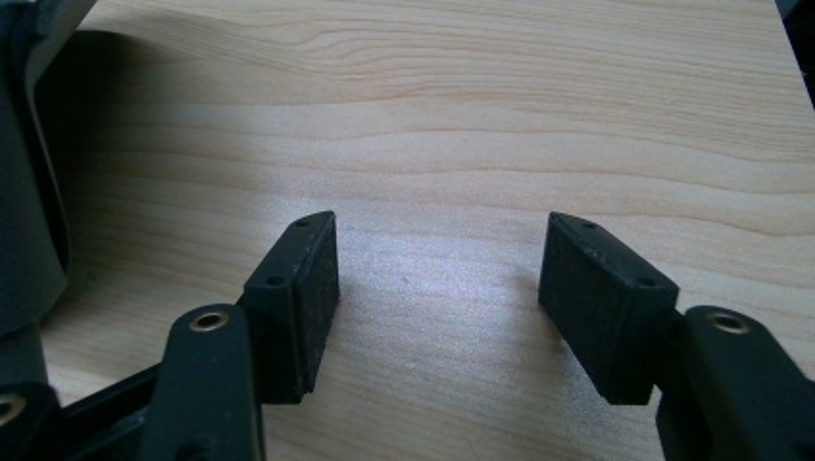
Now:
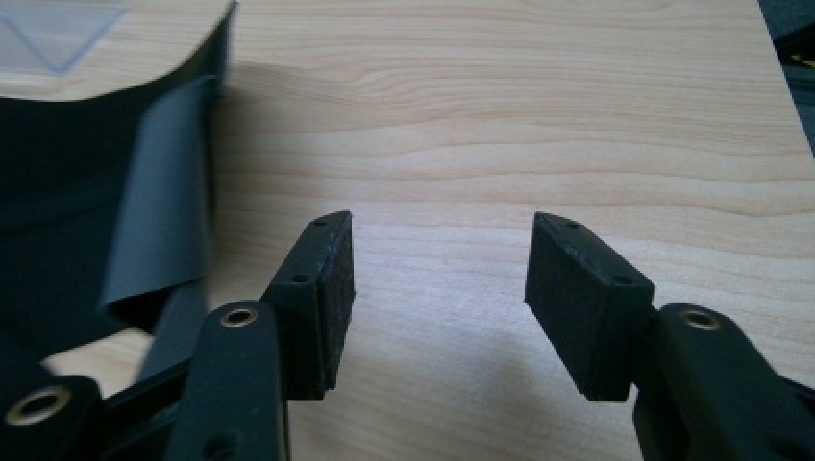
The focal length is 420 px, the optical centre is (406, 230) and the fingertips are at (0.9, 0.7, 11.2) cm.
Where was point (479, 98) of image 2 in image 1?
[455, 75]
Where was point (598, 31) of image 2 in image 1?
[595, 4]
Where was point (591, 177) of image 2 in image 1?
[586, 179]
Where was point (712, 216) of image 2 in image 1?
[725, 233]
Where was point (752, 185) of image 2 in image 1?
[769, 197]
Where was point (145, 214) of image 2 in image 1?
out of view
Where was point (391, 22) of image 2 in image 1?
out of view
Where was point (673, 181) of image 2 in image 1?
[681, 188]
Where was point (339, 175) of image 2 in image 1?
[277, 162]
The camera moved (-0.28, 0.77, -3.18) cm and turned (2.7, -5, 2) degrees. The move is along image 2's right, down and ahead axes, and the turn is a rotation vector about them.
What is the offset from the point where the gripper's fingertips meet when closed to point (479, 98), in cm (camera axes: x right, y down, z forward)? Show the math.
Same point in image 1: (455, 75)
Lens distortion: small
With the camera's turn undone = (455, 75) rotated by (-2.7, 5, -2) degrees = (486, 93)
Disparity in x = 486 - 479 = 7 px, too small to triangulate
Depth: about 18.3 cm
Right of the camera = (x - centre x) * depth / focal length = (479 - 406) * 18.3 / 420 = 3.2 cm
Down from the camera = (y - centre y) * depth / focal length = (98 - 230) * 18.3 / 420 = -5.8 cm
Offset = (right, down, depth) - fingertips = (3.2, -5.8, 18.3) - (0.9, 0.7, 11.2) = (2.3, -6.5, 7.1) cm
Would the fingertips close on that exact spot? no
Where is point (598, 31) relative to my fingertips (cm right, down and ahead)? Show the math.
Same point in image 1: (595, 4)
Lens distortion: small
With the camera's turn undone = (595, 4) rotated by (-2.7, 5, -2) degrees = (628, 13)
Disparity in x = 628 - 598 = 30 px
Pixels from centre = 628 - 406 = 222 px
Depth = (focal length * move right - pixels from centre * move ahead) / disparity = (420 * (-0.28) - 222 * (-3.18)) / 30 = (-117.6 - (-705.96)) / 30 = 588.36 / 30 = 19.6 cm
Right of the camera: about 9.1 cm
Down from the camera: about -9.4 cm
Offset = (right, down, depth) - fingertips = (9.1, -9.4, 19.6) - (0.9, 0.7, 11.2) = (8.2, -10.1, 8.4) cm
Would the fingertips close on that exact spot? no
